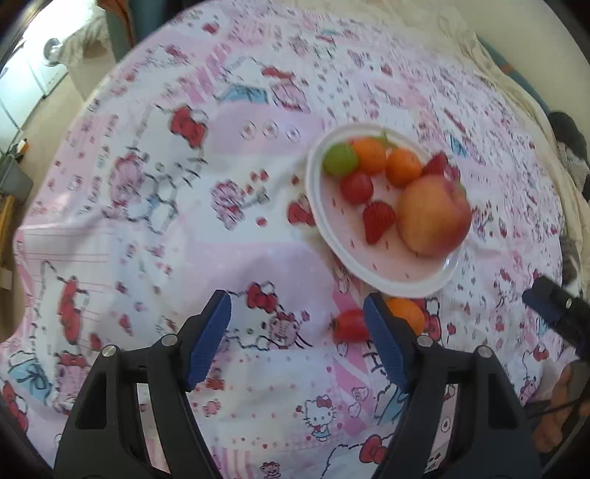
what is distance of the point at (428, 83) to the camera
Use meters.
About 0.336 meters from the camera.
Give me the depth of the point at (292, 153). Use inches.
About 8.1 inches.
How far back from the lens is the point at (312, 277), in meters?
Depth: 0.176 meters.
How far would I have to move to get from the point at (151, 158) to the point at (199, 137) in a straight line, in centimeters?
About 5.2 centimeters apart.
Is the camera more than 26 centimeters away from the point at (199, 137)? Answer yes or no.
no
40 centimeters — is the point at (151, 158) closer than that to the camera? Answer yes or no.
yes
